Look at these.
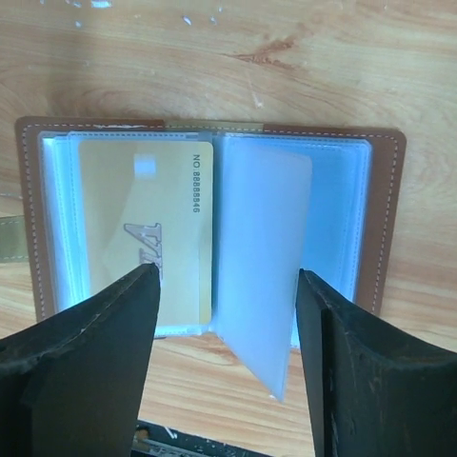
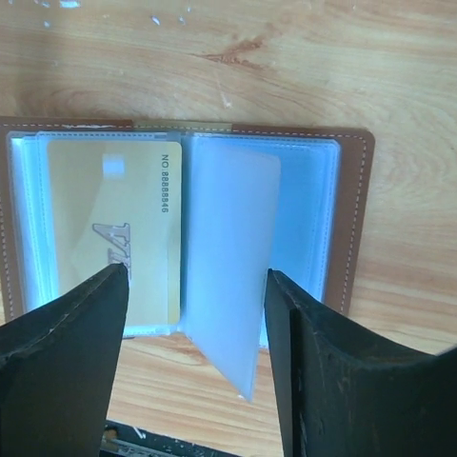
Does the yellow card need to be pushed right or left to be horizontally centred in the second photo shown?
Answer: right
